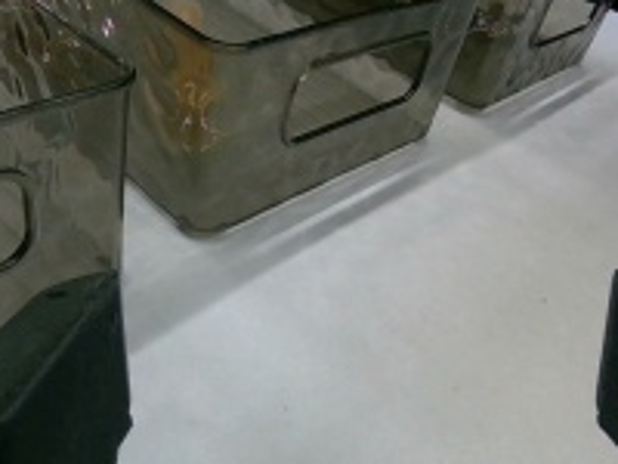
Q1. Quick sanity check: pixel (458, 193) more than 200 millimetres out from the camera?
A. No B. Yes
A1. B

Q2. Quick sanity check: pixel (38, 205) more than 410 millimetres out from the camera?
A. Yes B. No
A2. B

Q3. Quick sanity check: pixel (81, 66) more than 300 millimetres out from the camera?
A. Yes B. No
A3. B

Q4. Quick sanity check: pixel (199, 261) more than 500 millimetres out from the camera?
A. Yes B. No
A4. B

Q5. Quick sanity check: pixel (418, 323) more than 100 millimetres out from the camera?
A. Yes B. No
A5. A

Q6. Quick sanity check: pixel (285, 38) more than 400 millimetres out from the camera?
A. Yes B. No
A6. B

